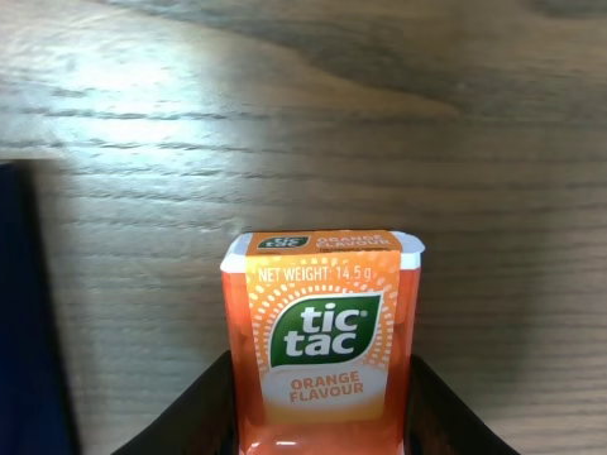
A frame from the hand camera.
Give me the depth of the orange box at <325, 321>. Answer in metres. 0.081 m
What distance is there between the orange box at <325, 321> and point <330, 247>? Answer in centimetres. 1.5 cm
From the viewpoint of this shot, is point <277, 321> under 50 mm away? Nope
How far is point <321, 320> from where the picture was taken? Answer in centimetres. 8.1 cm
